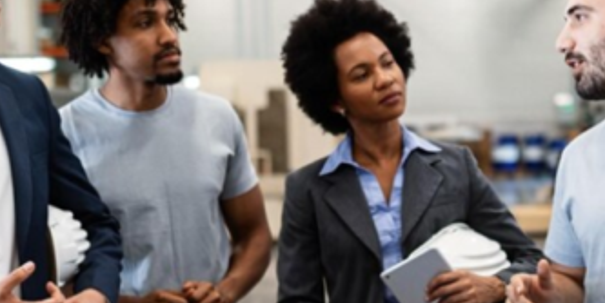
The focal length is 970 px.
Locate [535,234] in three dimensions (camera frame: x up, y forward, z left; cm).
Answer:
(-74, 847, -207)

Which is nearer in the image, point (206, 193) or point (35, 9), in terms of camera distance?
point (206, 193)

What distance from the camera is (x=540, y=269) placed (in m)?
1.77

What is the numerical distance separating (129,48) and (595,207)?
120cm

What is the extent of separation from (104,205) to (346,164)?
55cm

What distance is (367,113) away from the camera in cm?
228

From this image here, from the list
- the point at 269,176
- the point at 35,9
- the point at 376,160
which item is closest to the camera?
the point at 376,160

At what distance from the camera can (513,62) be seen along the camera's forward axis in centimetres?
1508

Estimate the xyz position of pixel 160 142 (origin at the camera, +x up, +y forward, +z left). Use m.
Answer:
(0.02, 2.40, 0.35)

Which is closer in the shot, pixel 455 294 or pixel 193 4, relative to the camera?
pixel 455 294

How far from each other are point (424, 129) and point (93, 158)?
39.1 ft

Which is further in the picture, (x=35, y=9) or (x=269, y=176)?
(x=35, y=9)

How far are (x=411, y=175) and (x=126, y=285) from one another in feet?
2.43

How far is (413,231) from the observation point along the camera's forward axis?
2.15m

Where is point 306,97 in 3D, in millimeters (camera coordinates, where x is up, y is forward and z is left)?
(139, 2482, -11)

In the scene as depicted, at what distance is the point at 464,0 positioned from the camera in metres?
15.2

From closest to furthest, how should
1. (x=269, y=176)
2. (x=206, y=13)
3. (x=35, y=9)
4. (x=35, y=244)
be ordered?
(x=35, y=244) < (x=269, y=176) < (x=35, y=9) < (x=206, y=13)

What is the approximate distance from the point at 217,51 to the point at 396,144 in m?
14.0

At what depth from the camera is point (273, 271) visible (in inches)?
375

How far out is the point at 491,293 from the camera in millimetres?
1974

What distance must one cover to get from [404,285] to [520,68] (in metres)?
13.6

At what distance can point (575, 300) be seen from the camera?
1.90 m

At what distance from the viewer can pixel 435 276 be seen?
1917 millimetres
